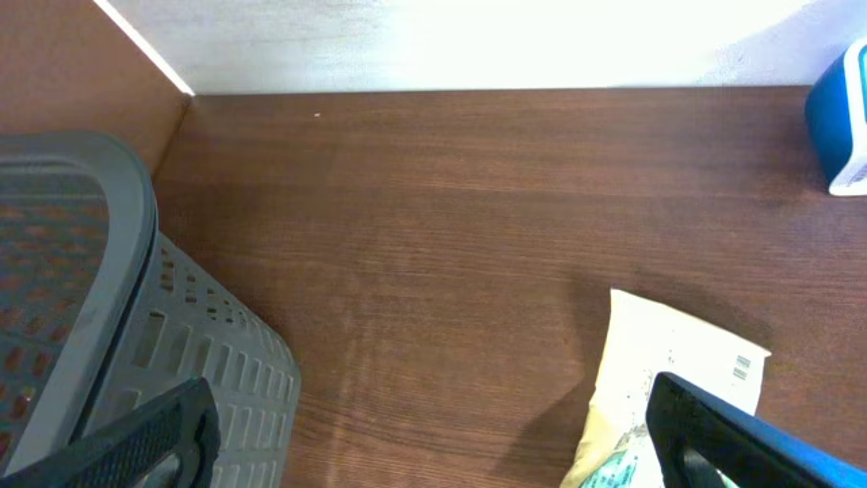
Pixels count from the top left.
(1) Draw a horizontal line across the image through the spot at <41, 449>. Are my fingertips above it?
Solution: yes
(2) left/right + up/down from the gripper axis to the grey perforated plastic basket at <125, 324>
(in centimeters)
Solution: left by 12.5 cm; down by 3.4 cm
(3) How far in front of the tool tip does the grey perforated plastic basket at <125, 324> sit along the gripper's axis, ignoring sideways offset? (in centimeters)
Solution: 7.3 cm
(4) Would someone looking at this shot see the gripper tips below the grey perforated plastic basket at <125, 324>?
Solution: yes
